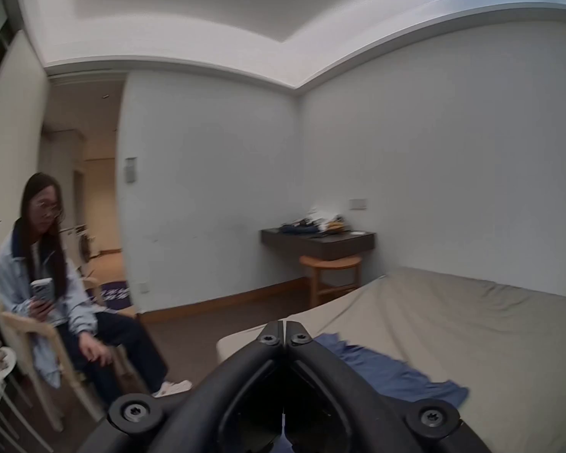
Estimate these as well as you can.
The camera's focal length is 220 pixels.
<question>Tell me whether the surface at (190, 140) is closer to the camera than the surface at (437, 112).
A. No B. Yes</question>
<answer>A.</answer>
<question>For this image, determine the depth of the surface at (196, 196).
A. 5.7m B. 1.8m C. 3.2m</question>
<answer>B.</answer>
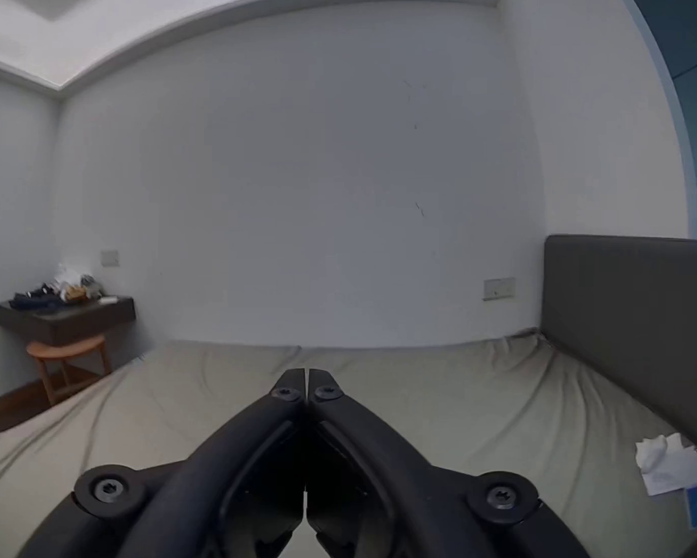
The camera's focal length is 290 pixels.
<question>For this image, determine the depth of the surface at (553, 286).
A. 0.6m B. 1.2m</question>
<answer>B.</answer>
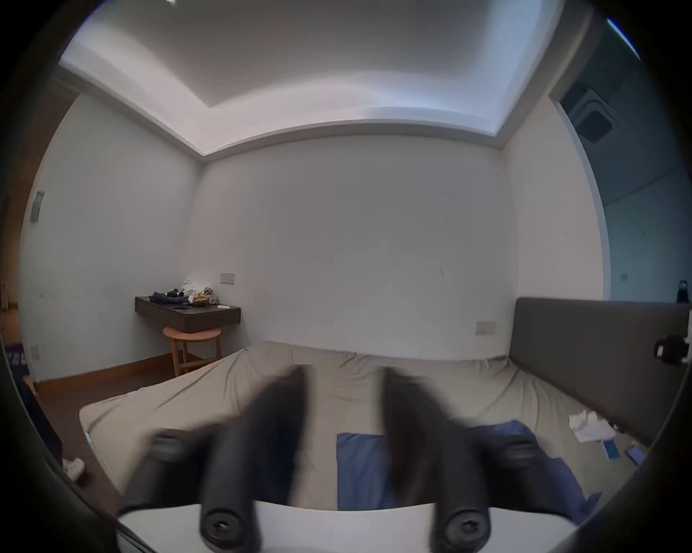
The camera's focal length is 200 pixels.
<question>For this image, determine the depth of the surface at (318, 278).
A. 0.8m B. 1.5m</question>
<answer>B.</answer>
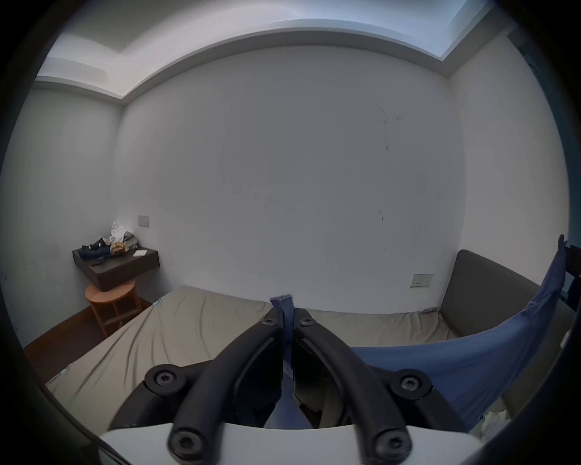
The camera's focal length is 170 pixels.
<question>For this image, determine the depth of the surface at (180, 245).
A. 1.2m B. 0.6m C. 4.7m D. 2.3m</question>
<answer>A.</answer>
